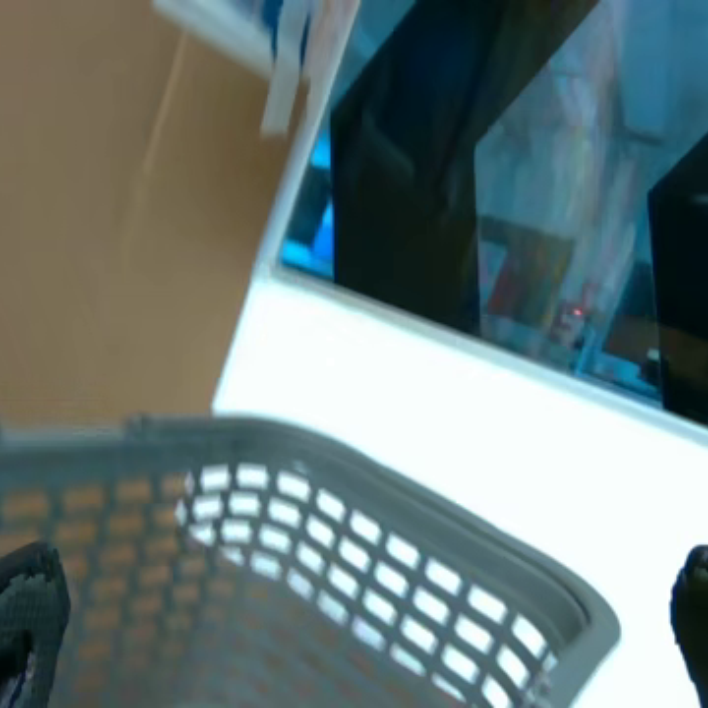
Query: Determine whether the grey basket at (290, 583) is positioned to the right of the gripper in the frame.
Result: no
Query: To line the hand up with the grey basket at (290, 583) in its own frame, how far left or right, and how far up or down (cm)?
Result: 5.9 cm to the left and 30.3 cm down.
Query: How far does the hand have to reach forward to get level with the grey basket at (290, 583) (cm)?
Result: Approx. 29.4 cm.
